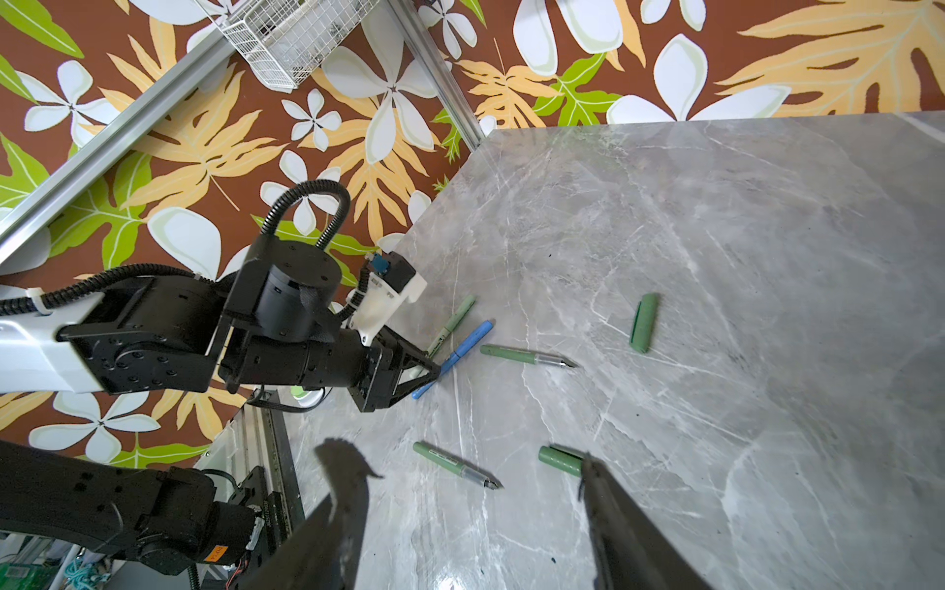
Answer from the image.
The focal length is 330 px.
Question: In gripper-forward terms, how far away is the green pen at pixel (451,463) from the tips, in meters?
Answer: Roughly 0.176 meters

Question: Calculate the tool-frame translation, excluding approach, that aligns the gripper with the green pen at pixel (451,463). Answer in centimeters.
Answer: Left: 1.9 centimeters / down: 22.1 centimeters

